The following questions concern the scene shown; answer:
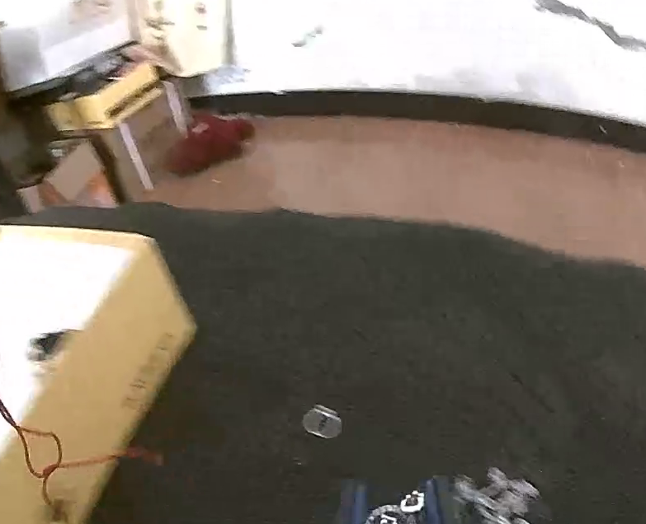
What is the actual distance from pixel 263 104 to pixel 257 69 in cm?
13.6

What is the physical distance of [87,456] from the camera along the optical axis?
1.095ft

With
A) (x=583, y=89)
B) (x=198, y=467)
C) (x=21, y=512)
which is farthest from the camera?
(x=583, y=89)

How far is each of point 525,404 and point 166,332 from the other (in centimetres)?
29.6

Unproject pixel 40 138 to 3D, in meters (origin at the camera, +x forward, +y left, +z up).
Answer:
(1.456, 0.930, 0.450)

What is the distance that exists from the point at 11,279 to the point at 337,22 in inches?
52.06

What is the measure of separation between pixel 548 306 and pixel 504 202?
91.6cm

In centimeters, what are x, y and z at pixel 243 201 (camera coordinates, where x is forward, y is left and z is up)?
(143.2, 22.6, 17.7)

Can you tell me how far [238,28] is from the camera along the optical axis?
5.304 ft

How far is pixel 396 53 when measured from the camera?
4.937 ft

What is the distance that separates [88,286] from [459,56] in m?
1.326

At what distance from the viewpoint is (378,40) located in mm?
1499

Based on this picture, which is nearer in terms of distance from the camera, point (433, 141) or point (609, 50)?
point (609, 50)

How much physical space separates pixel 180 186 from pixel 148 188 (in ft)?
0.370

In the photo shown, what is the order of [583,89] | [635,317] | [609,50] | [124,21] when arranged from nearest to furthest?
[635,317] → [609,50] → [583,89] → [124,21]

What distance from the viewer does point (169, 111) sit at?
157.1cm

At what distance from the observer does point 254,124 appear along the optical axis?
1.793 m

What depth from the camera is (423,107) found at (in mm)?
1590

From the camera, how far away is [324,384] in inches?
15.05

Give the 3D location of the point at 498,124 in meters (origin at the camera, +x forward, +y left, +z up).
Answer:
(1.525, -0.542, 0.462)

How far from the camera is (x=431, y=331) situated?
0.404 m

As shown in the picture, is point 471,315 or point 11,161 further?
point 11,161

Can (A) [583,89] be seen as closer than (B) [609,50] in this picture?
No
